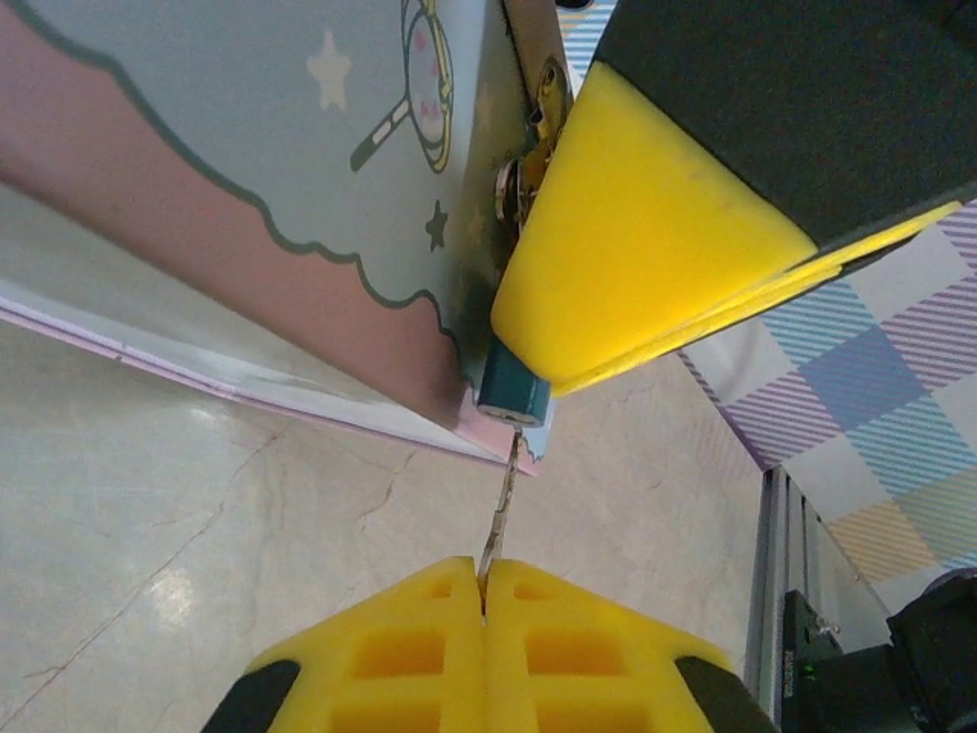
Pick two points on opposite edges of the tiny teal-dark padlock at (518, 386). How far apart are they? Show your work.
True size ≈ 1.1 cm
Edge pixels: (483, 379), (550, 393)
Size in the image = sqrt((550 - 483)^2 + (393 - 379)^2) = 68 px
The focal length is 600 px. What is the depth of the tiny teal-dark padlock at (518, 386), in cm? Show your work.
Distance = focal length * true size / size in the image = 600 * 1.1 / 68 = 9.7 cm
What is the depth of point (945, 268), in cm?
56.4
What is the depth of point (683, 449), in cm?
50.1
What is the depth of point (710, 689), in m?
0.058
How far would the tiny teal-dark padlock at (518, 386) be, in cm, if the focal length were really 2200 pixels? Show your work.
Distance = focal length * true size / size in the image = 2200 * 1.1 / 68 = 35.6 cm
